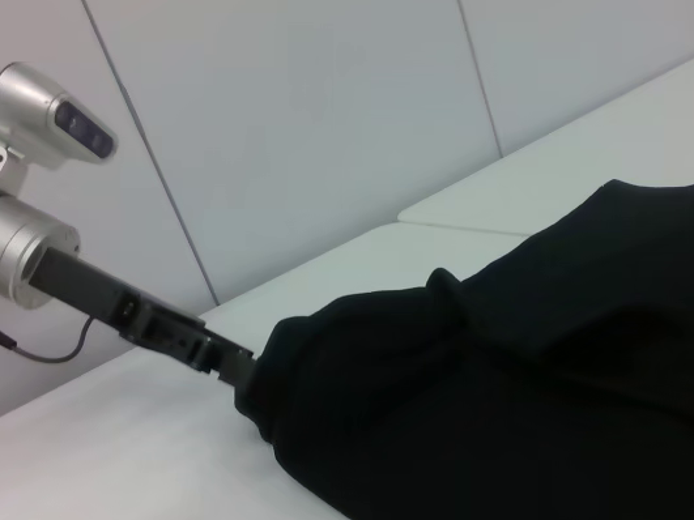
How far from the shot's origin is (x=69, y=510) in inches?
20.02

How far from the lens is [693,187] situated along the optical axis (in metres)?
0.648

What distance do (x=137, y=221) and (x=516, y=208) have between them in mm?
370

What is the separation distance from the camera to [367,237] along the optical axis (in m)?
0.855

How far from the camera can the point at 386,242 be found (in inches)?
31.87

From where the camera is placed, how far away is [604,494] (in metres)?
0.336

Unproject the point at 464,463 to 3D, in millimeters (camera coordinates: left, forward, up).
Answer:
(-59, 394, -102)

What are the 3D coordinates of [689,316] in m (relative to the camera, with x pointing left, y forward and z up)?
(-0.198, 0.453, -0.033)

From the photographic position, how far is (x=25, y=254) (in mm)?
495

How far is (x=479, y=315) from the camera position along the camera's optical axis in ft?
1.799

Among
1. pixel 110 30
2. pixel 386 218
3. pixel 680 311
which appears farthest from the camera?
pixel 386 218

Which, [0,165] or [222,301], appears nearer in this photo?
[0,165]

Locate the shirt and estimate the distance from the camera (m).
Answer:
(540, 401), 0.423 m

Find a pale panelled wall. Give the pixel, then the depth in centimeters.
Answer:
(345, 89), 86.5 centimeters

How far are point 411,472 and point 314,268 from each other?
1.407ft

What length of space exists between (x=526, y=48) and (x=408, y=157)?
8.21 inches

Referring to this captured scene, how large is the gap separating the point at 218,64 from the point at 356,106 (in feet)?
0.517

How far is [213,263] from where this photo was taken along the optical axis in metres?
0.828

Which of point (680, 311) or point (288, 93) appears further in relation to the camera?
point (288, 93)
